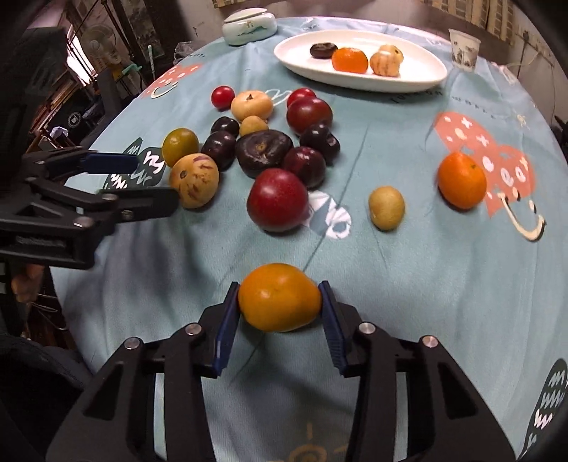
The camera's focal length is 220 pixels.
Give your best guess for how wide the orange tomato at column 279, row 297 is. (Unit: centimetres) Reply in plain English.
The real-world width of the orange tomato at column 279, row 297 is close to 4.1 cm.
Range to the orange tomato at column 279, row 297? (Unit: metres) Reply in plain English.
The orange tomato at column 279, row 297 has a depth from the camera of 0.096 m.
